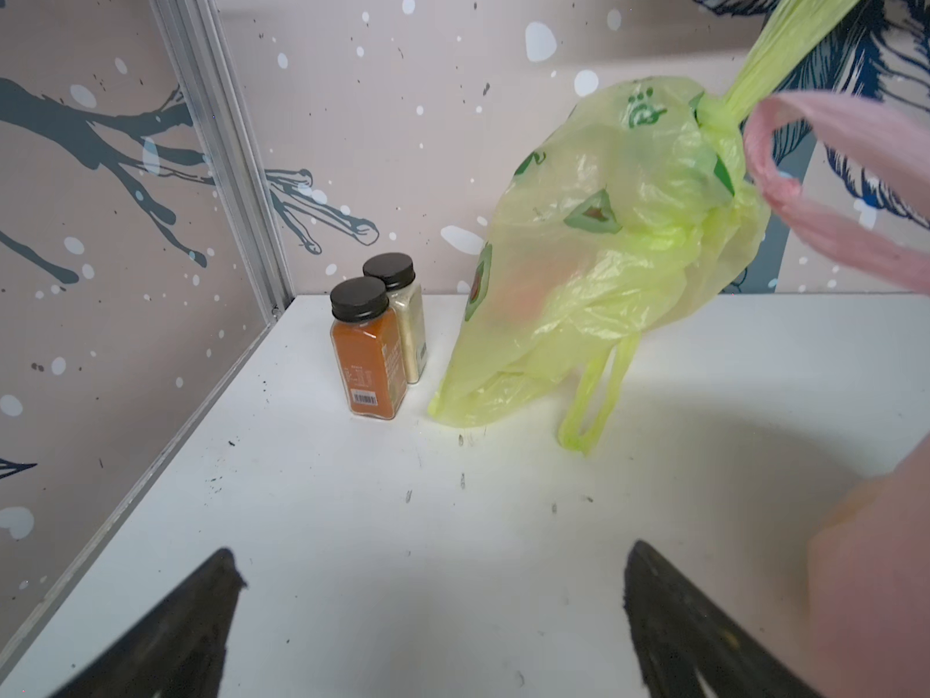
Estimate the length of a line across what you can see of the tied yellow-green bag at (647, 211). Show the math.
Real span ≈ 16.8 cm
Opposite edges: (522, 162), (756, 254)
Apparent span = √((756 - 522)² + (254 - 162)²) = 251 px
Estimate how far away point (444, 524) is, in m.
0.259
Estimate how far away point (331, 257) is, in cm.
53.9
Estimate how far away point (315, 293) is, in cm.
57.1
